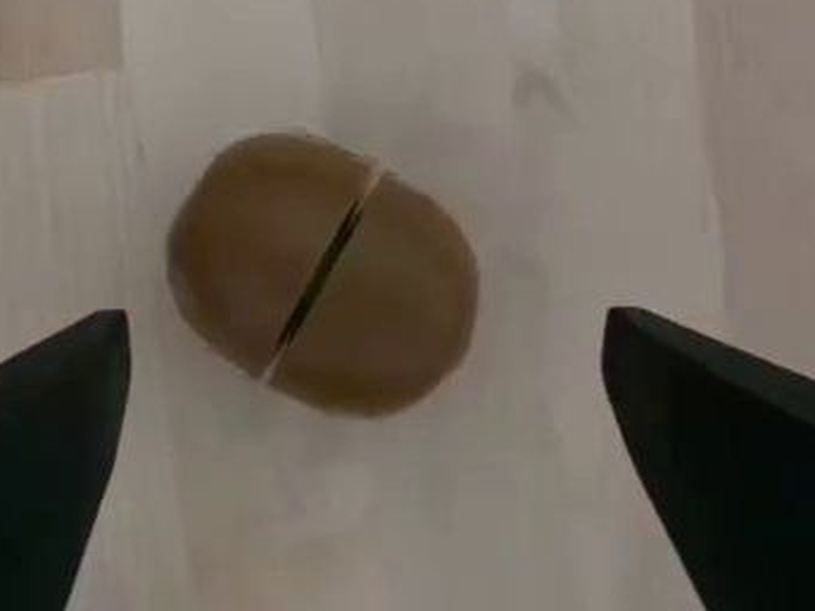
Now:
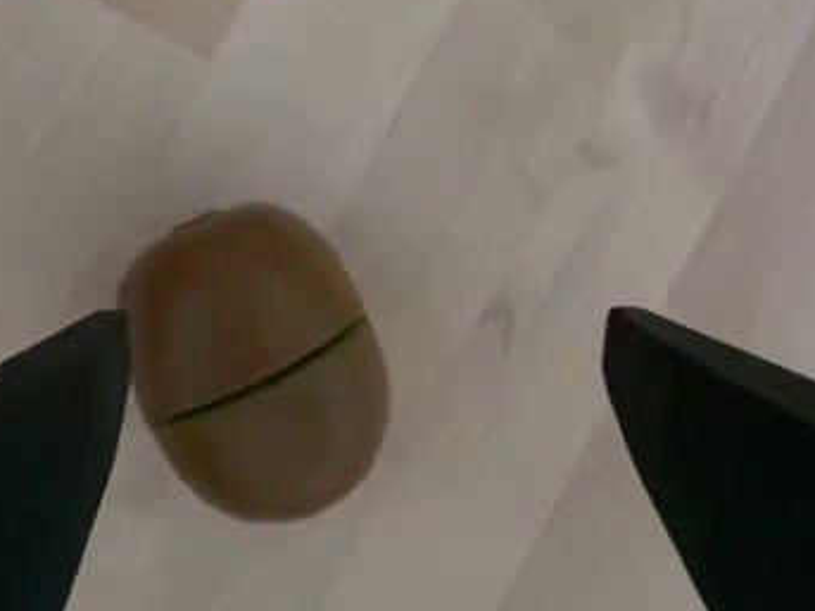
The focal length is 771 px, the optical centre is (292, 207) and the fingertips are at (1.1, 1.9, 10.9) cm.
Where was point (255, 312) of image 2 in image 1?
[278, 231]
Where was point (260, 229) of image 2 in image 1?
[239, 166]
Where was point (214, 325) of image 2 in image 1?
[253, 268]
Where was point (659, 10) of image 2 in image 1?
out of view
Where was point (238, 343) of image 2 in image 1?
[280, 265]
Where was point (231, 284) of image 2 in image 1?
[244, 222]
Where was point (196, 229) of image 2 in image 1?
[193, 204]
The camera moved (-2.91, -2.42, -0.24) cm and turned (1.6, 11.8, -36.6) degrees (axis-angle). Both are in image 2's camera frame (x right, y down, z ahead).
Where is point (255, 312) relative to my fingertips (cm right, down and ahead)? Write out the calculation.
Match in image 1: (278, 231)
Lens distortion: small
With the camera's turn undone = (278, 231) rotated by (-1.6, -11.8, 36.6) degrees = (108, 189)
Shift in x = 108 - 255 = -147 px
Pixels from centre = 108 - 292 = -184 px
Depth = (focal length * move right - pixels from centre * move ahead) / shift = (771 * (-2.91) - (-184) * (-0.24)) / (-147) = (-2243.61 - 44.16) / (-147) = -2287.77 / (-147) = 15.6 cm
Right of the camera = (x - centre x) * depth / focal length = (255 - 292) * 15.6 / 771 = -0.7 cm
Down from the camera = (y - centre y) * depth / focal length = (312 - 207) * 15.6 / 771 = 2.1 cm
From the fingertips = (right, down, depth) - fingertips = (-0.7, 2.1, 15.6) - (1.1, 1.9, 10.9) = (-1.8, 0.2, 4.7) cm
Between the fingers? no
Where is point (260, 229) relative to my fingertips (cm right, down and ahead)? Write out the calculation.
Match in image 1: (239, 166)
Lens distortion: small
With the camera's turn undone = (239, 166) rotated by (-1.6, -11.8, 36.6) degrees = (116, 111)
Shift in x = 116 - 260 = -144 px
Pixels from centre = 116 - 292 = -176 px
Depth = (focal length * move right - pixels from centre * move ahead) / shift = (771 * (-2.91) - (-176) * (-0.24)) / (-144) = (-2243.61 - 42.24) / (-144) = -2285.85 / (-144) = 15.9 cm
Right of the camera = (x - centre x) * depth / focal length = (260 - 292) * 15.9 / 771 = -0.7 cm
Down from the camera = (y - centre y) * depth / focal length = (229 - 207) * 15.9 / 771 = 0.5 cm
From the fingertips = (right, down, depth) - fingertips = (-0.7, 0.5, 15.9) - (1.1, 1.9, 10.9) = (-1.8, -1.4, 5.0) cm
Between the fingers? no
